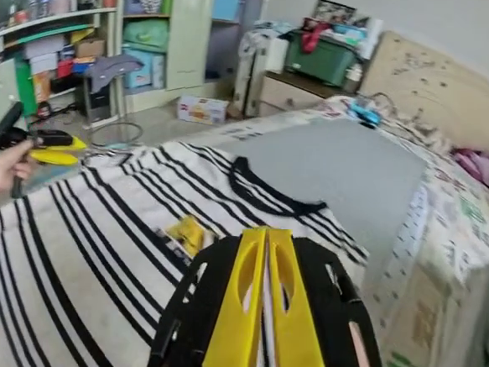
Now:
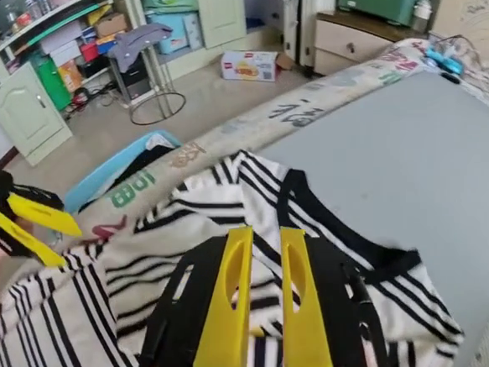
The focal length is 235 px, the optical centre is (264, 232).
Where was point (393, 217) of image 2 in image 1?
[308, 190]
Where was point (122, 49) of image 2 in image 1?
[98, 70]
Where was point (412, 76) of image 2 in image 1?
[334, 121]
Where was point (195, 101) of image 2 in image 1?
[149, 134]
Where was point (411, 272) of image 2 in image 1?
[321, 213]
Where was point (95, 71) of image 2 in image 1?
[63, 89]
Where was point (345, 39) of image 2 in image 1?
[286, 94]
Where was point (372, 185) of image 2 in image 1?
[294, 173]
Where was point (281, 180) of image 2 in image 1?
[232, 162]
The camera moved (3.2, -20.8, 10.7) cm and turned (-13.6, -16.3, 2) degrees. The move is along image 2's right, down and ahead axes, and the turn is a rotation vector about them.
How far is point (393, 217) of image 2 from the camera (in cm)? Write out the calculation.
Same point in image 1: (308, 190)
Lens distortion: too large to triangulate
Depth ≈ 36.4 cm
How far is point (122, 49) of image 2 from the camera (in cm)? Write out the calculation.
Same point in image 1: (98, 70)
Lens distortion: too large to triangulate
Depth ≈ 100.8 cm
